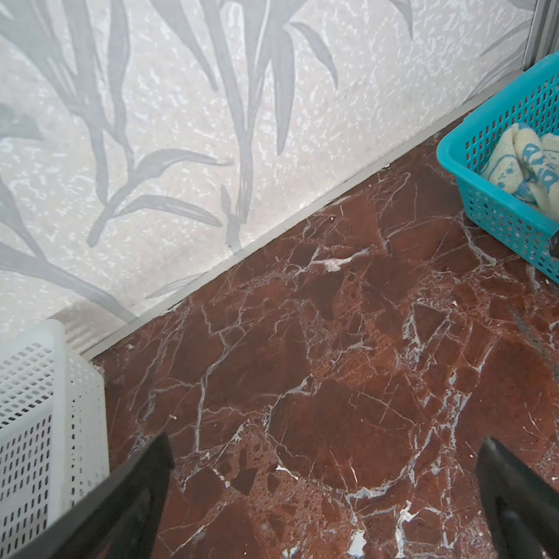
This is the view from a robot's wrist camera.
The cream-and-blue towel near (525,164) lies roughly 34.8 cm from the fingertips.
